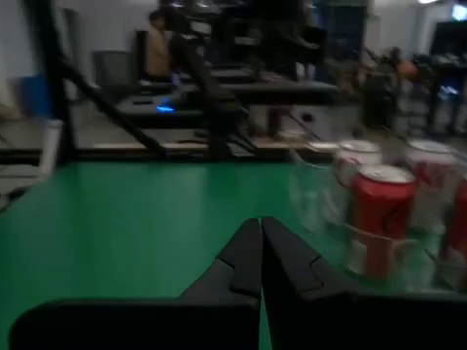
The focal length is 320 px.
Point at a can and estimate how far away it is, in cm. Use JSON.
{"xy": [384, 186], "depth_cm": 32.4}
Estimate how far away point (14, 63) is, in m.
3.896
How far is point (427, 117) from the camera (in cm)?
394.1
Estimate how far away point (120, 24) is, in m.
3.767
